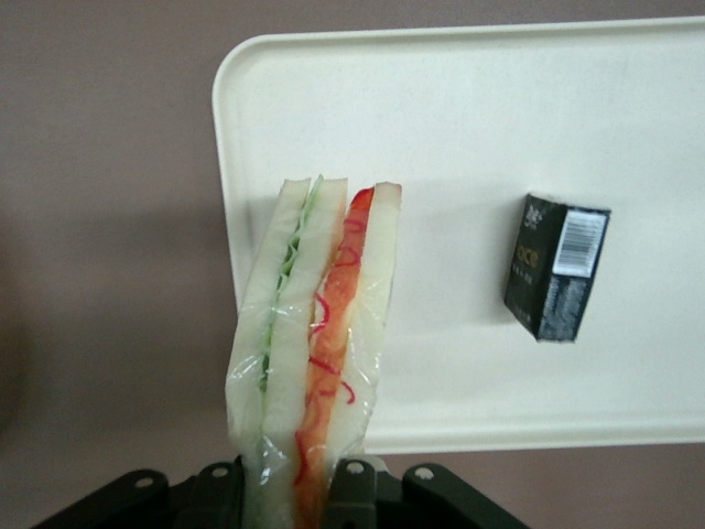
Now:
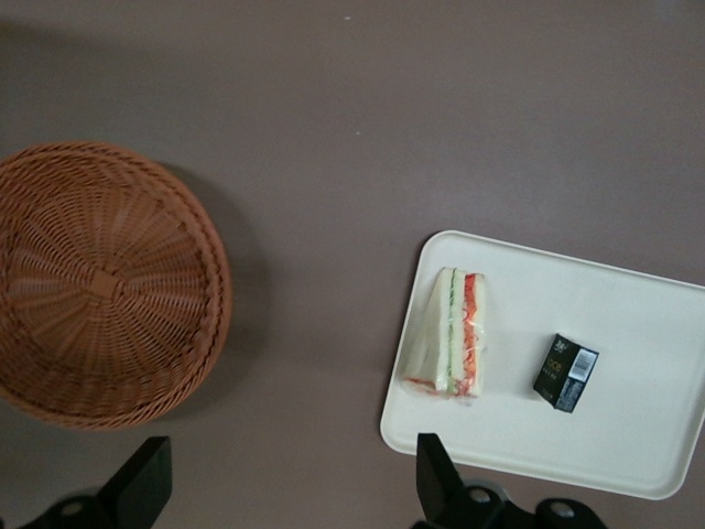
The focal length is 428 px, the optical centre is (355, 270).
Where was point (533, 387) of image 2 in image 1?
[504, 301]
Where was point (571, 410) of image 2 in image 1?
[572, 336]
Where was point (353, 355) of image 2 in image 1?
[173, 321]
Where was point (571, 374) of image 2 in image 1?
[557, 267]
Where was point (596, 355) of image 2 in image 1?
[605, 217]
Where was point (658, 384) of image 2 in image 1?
out of view
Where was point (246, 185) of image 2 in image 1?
out of view
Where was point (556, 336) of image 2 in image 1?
[527, 199]
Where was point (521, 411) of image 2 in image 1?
[492, 347]
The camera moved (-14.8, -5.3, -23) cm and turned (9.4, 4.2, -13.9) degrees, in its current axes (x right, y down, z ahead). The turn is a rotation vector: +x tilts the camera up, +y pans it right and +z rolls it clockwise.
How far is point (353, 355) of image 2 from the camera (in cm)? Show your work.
In image 1: (173, 321)
Lens distortion: small
With the camera's turn undone = (173, 321) rotated by (-9.4, -4.2, 13.9) degrees = (113, 344)
Parallax in x = 113 - 353 = -240 px
Pixels from centre = 113 - 355 = -242 px
Depth = (focal length × move right - pixels from centre × move ahead) / parallax = (428 × (-14.8) - (-242) × (-23)) / (-240) = (-6334.4 - 5566) / (-240) = -11900.4 / (-240) = 49.6 cm
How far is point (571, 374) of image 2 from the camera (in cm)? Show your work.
In image 1: (557, 267)
Lens distortion: small
With the camera's turn undone = (557, 267) rotated by (-9.4, -4.2, 13.9) degrees = (510, 381)
Parallax in x = 510 - 571 = -61 px
Pixels from centre = 510 - 355 = 155 px
Depth = (focal length × move right - pixels from centre × move ahead) / parallax = (428 × (-14.8) - 155 × (-23)) / (-61) = (-6334.4 - (-3565)) / (-61) = -2769.4 / (-61) = 45.4 cm
